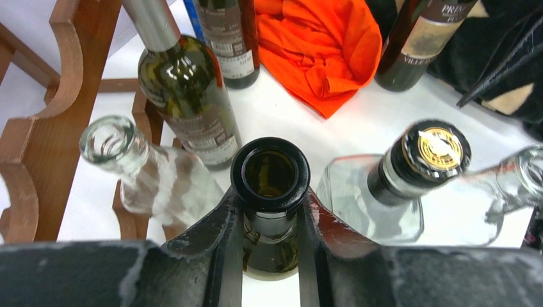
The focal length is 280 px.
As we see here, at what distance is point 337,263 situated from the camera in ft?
0.16

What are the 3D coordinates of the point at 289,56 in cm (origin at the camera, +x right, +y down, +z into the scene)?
(2.3, -16.2, 45.7)

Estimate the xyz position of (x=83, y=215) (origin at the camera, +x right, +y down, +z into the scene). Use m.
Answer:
(-0.271, 0.087, 0.386)

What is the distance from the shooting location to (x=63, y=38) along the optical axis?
0.584 feet

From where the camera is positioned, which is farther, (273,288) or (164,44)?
(273,288)

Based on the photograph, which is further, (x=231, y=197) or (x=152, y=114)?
(x=152, y=114)

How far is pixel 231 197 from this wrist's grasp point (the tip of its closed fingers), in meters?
0.04

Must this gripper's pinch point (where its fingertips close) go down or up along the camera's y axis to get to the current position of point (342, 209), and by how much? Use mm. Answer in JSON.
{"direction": "down", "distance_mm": 20}

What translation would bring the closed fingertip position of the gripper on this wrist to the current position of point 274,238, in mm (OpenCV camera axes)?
(1, 29, 5)

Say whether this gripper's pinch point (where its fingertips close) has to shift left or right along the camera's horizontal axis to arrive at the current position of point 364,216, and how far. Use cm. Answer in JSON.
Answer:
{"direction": "right", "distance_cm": 6.1}

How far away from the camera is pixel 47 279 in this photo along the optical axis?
0.104 ft

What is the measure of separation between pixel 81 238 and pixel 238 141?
9.97 inches

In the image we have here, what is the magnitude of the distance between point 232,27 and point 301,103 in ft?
0.54

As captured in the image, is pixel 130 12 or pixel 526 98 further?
pixel 526 98

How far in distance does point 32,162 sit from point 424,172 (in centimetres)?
19.1

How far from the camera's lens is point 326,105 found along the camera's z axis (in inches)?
16.94

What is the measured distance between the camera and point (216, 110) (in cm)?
27.9

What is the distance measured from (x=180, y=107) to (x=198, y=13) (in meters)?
0.15

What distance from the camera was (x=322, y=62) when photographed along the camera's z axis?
45.1 cm

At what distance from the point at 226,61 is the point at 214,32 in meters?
0.05

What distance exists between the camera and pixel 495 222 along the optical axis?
0.18 m

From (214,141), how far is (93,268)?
0.29 m

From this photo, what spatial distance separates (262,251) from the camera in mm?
178

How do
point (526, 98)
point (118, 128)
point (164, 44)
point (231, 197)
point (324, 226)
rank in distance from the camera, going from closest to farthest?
1. point (324, 226)
2. point (231, 197)
3. point (118, 128)
4. point (164, 44)
5. point (526, 98)

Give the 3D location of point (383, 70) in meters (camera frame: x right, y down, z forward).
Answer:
(0.169, -0.132, 0.433)

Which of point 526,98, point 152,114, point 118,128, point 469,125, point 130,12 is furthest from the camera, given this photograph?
point 469,125

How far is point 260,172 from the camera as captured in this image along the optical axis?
11.6 centimetres
